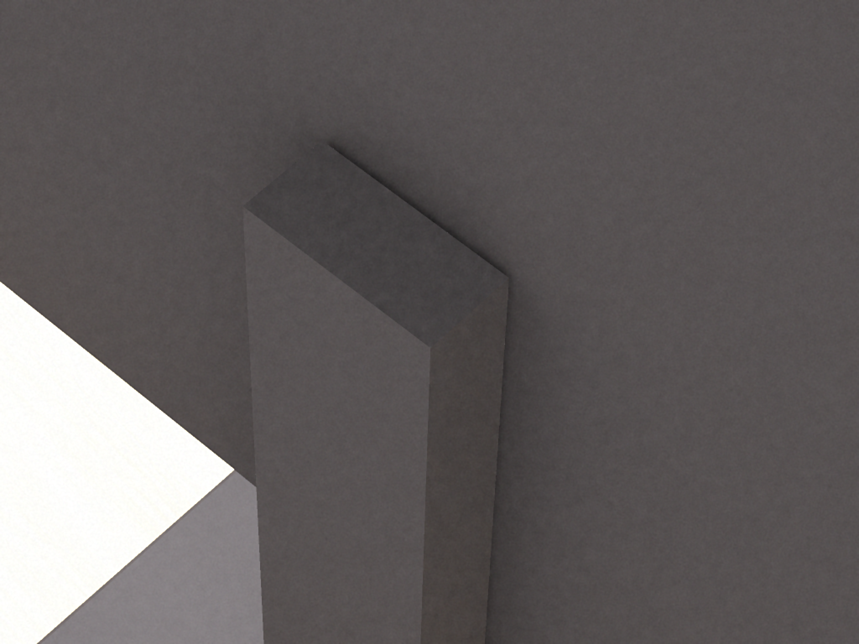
How far back from the lens is the surface at x=165, y=611? [cm] Roughly is fine. Don't use digits.
ninety-three centimetres
How far back from the lens is the surface at x=465, y=342? [cm] Roughly is fine. Don't use digits.
sixty-seven centimetres
How far back from the lens is the surface at x=522, y=275? [cm] Roughly is fine. Don't use digits.
sixty-seven centimetres
How far back from the lens is the surface at x=278, y=162? [cm] Roughly is fine. Don't use digits.
seventy-two centimetres
